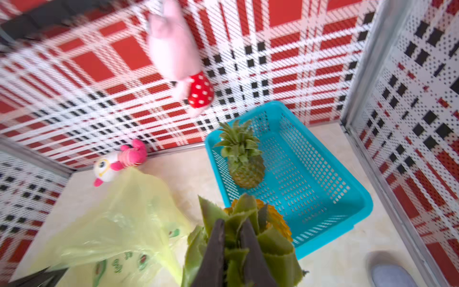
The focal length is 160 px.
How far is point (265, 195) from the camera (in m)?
0.45
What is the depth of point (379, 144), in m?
0.44
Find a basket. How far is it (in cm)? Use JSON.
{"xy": [313, 190], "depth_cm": 42.9}
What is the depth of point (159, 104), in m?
0.53
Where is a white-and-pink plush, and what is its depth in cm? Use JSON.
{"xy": [174, 54], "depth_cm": 28.9}
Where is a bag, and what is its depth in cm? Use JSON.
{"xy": [115, 247], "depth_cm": 33.5}
